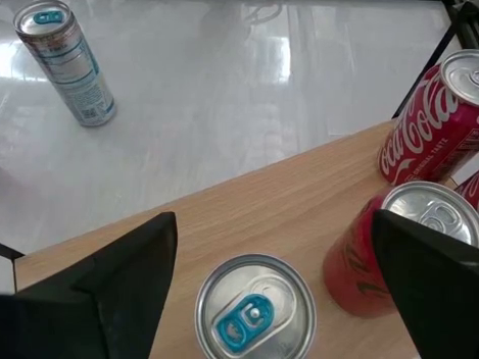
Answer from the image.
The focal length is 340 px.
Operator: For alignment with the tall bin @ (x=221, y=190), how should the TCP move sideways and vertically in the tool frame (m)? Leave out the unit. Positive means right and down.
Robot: Tall bin not found
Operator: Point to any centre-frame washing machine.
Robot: Not found
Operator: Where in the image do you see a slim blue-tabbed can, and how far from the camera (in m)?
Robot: (x=254, y=308), 0.142 m
